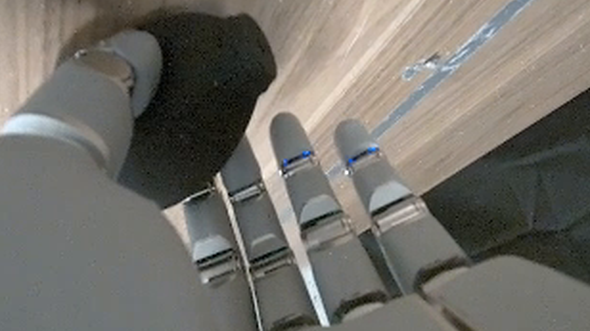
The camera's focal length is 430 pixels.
Would you say the air blower at column 198, row 83 or pixel column 554, row 154 is farther from the camera?
Answer:
Pixel column 554, row 154.
Give me the depth of pixel column 393, row 96. In mm, please.
Answer:
294 mm.
What's the depth to pixel column 531, row 115? In mm, please.
Answer:
479 mm.
Which has the larger depth value, pixel column 510, row 94 or pixel column 376, row 48?
Answer:
Pixel column 510, row 94.
What is the distance between the camera and pixel column 297, row 27? In mm, please.
Answer:
192 mm.
Depth of pixel column 472, row 117 from the viewer? In mm, please.
Answer:
404 mm.
